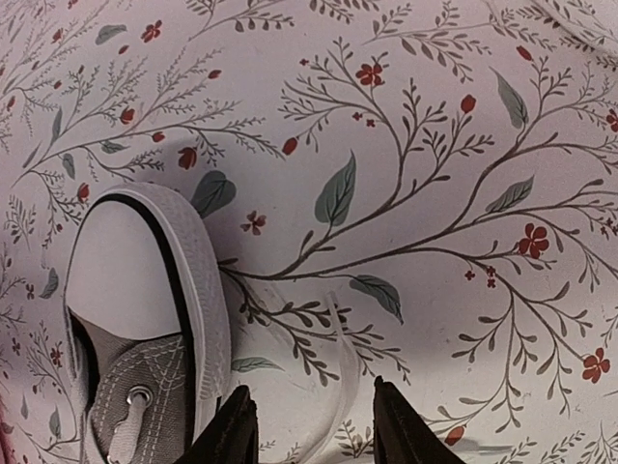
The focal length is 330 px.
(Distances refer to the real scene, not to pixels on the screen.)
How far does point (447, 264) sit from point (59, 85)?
0.280m

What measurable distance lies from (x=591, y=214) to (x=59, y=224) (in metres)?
0.297

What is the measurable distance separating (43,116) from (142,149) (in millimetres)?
120

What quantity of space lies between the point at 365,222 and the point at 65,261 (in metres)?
0.178

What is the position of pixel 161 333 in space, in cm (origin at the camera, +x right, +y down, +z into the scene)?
(-5.2, 3.6, 10.3)

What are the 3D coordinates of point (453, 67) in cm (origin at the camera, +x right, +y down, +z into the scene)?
(6.8, -7.8, 13.4)

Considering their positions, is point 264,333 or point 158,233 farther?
point 264,333

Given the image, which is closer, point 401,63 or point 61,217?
point 401,63

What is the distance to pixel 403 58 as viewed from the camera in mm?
139

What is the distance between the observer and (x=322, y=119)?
143 millimetres

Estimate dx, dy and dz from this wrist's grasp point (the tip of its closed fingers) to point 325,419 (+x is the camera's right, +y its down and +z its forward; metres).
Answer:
(0.006, 0.032, 0.037)

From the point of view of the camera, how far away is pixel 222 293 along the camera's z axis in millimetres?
130

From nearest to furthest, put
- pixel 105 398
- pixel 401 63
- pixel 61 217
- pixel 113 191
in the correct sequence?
1. pixel 105 398
2. pixel 113 191
3. pixel 401 63
4. pixel 61 217

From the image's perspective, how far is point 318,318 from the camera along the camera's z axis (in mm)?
135

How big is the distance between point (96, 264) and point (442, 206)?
0.141m

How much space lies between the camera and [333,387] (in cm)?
13.1

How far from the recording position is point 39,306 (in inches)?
6.54

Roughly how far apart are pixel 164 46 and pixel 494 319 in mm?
227

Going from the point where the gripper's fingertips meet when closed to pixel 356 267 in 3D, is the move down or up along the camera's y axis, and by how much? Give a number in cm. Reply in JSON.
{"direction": "up", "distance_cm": 3.7}

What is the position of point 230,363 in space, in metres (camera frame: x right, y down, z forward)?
(-0.035, 0.058, 0.131)

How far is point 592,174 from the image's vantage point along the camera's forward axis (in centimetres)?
11.8

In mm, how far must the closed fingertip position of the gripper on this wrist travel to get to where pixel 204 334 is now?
47

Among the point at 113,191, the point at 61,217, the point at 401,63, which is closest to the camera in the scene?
the point at 113,191

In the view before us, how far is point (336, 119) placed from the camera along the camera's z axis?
141 mm

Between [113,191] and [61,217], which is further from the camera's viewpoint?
[61,217]

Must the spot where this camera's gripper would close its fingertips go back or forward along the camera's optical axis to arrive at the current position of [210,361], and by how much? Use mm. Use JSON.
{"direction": "forward", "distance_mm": 22}

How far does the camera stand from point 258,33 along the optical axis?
153 mm
